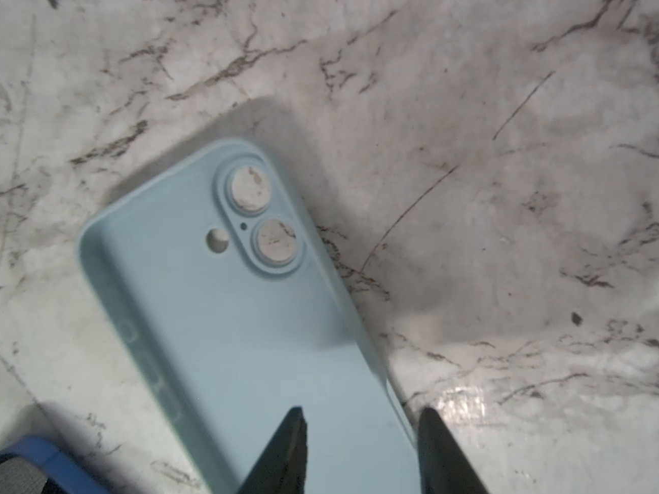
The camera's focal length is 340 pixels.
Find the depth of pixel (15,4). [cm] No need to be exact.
12 cm.

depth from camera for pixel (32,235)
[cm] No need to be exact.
13 cm.

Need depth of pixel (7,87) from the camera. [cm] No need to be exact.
12 cm.

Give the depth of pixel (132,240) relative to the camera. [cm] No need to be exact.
12 cm.

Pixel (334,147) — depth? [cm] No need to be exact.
11 cm.

